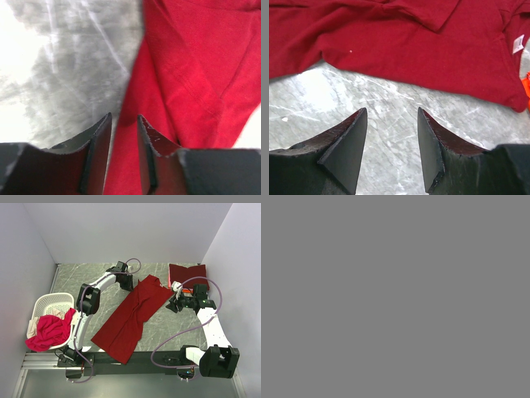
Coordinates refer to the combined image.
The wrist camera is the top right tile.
gripper has to go left to reach the small white label at (x=518, y=43)?
no

How much more must the gripper move forward for its fingers to be level with the small white label at (x=518, y=43)? Answer in cm.
approx. 18.1 centimetres

